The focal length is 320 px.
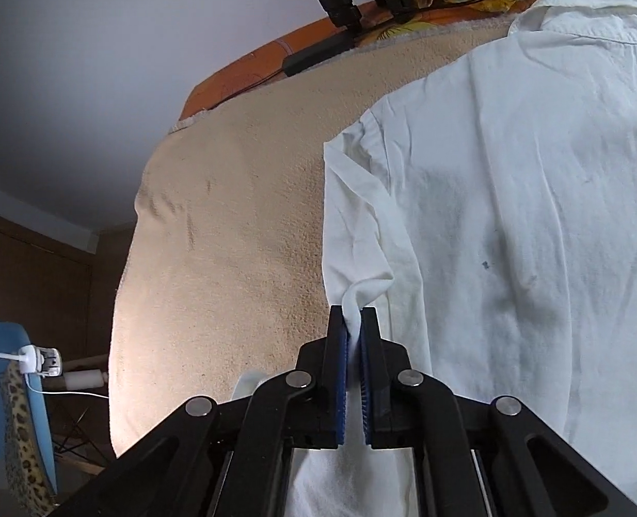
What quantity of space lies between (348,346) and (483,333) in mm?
62

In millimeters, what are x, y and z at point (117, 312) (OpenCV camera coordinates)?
(-215, 60, 289)

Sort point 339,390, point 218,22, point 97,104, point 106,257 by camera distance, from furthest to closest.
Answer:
1. point 106,257
2. point 97,104
3. point 218,22
4. point 339,390

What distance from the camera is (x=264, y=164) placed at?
22.0cm

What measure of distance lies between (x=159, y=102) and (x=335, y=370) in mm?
477

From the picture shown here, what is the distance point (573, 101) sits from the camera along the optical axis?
10.8 centimetres

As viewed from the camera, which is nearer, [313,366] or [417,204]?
[313,366]

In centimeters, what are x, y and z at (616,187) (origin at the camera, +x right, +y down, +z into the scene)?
(13.4, -3.0, 9.4)

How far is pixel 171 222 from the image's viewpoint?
10.58 inches

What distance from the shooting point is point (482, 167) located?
0.139 meters

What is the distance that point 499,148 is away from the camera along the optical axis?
0.135 meters

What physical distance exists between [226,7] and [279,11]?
56mm

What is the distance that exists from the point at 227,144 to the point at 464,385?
243 millimetres

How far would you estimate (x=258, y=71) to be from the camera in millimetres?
273

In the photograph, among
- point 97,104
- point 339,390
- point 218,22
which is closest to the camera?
point 339,390

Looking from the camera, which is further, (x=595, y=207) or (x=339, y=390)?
(x=595, y=207)

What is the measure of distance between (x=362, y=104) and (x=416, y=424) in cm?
18.5

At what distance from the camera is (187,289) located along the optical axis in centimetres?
23.4

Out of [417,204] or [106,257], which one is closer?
[417,204]

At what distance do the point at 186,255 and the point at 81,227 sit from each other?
4.373ft

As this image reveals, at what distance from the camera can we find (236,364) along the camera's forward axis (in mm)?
192

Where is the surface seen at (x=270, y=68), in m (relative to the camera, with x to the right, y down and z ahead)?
(-0.049, -0.179, 0.263)

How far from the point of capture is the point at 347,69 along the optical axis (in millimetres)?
203
